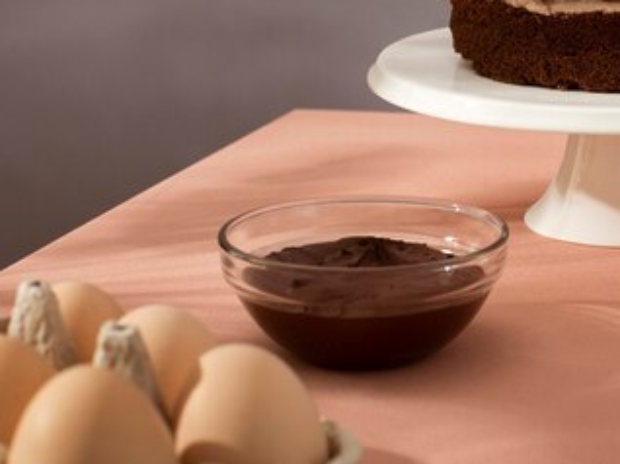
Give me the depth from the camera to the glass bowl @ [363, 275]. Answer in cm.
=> 103 centimetres
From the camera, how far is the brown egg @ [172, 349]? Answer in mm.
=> 915 millimetres
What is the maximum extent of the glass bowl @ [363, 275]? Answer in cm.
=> 11 centimetres
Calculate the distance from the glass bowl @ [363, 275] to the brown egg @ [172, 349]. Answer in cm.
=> 13 centimetres
